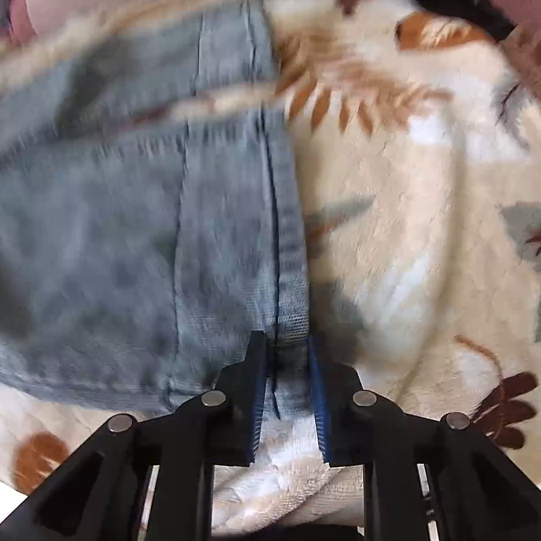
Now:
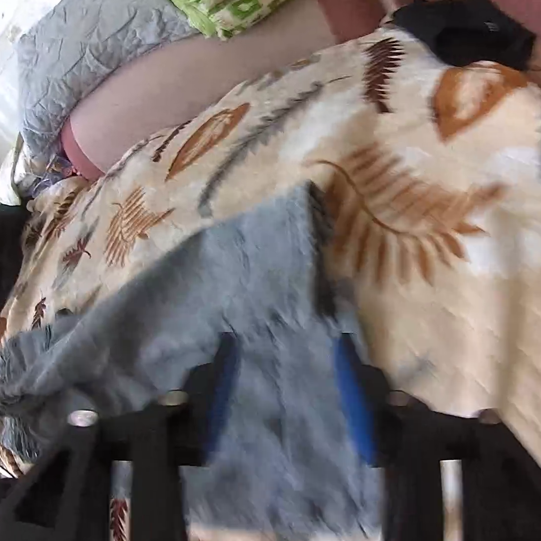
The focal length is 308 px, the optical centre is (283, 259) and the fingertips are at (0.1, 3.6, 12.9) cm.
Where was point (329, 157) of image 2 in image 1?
[290, 23]
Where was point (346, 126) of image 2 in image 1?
[312, 12]
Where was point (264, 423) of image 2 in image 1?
[152, 245]
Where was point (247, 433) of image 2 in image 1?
[128, 259]
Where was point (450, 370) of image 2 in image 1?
[394, 217]
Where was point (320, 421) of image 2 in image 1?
[229, 245]
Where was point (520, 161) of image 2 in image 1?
[473, 86]
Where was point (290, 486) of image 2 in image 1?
[178, 337]
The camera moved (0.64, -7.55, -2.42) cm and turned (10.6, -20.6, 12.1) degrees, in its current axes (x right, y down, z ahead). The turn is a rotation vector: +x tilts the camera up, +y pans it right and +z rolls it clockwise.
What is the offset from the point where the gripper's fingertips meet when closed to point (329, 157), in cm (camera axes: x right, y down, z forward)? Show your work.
Match in image 1: (290, 23)
Lens distortion: too large to triangulate
Depth ≈ 25.9 cm
Right of the camera ≈ 4.1 cm
Down from the camera ≈ -9.0 cm
From the fingertips = (right, down, depth) - fingertips = (4.1, -9.0, 25.9) - (0.1, 3.6, 12.9) = (4.0, -12.6, 13.0) cm
Between the fingers? no
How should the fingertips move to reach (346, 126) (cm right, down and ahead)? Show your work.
Match in image 1: (312, 12)
Lens distortion: too large to triangulate
Depth ≈ 27.8 cm
Right of the camera ≈ 6.2 cm
Down from the camera ≈ -13.0 cm
From the fingertips = (right, down, depth) - fingertips = (6.2, -13.0, 27.8) - (0.1, 3.6, 12.9) = (6.1, -16.6, 14.9) cm
Between the fingers? no
